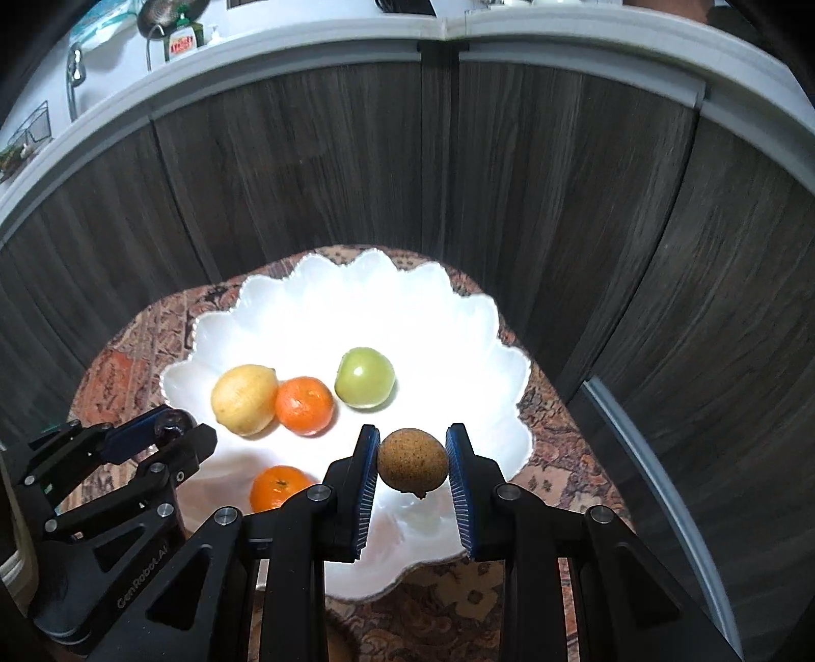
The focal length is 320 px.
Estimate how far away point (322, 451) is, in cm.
23.1
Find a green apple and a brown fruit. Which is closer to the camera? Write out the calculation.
Green apple: pixel (364, 377), depth ≈ 22.7 cm
Brown fruit: pixel (412, 460), depth ≈ 10.4 cm
Comparison: 10.4 < 22.7
Closer: brown fruit
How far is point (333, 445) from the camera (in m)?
0.23
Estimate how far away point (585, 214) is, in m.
0.26
